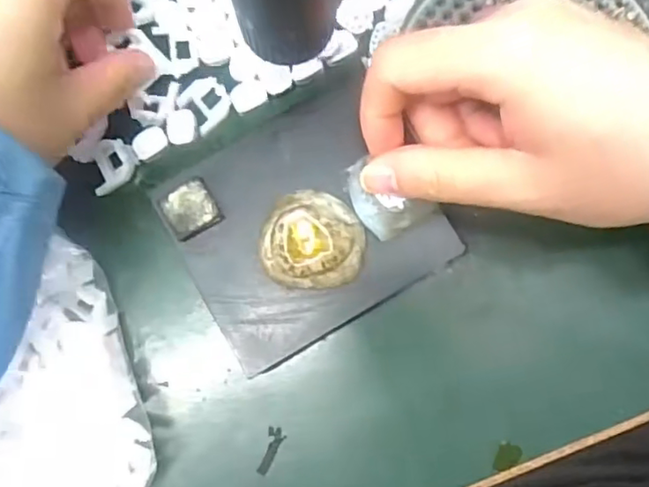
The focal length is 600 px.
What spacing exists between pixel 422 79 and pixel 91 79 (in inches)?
4.89

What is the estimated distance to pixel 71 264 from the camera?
260 millimetres

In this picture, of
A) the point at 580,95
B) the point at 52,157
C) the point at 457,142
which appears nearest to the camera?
the point at 580,95

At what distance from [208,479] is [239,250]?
10.3 centimetres

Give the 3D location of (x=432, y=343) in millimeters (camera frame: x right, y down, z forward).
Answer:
(48, 44, 268)

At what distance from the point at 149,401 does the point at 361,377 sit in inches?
3.90

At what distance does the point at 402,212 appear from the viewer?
24.3 cm

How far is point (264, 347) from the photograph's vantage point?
247mm

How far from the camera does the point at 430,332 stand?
0.880 feet

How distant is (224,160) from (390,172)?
0.244ft

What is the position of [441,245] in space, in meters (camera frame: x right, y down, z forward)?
(0.048, 0.001, 0.247)

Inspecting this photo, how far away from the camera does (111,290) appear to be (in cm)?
27.4

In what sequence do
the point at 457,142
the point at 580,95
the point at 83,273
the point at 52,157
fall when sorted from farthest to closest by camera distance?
the point at 83,273
the point at 457,142
the point at 52,157
the point at 580,95

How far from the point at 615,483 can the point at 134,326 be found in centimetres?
32.7

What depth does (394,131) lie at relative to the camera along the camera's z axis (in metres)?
0.23

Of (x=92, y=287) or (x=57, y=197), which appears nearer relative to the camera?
(x=57, y=197)

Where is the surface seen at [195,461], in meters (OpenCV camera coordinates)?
(-0.057, 0.097, 0.266)

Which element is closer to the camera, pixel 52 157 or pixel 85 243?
pixel 52 157

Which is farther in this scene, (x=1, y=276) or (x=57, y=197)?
(x=57, y=197)

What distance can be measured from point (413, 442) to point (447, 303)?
6.2 centimetres

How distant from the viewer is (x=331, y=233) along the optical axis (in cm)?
23.8

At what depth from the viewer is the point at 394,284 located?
9.74 inches

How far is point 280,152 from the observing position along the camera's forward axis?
0.26 metres
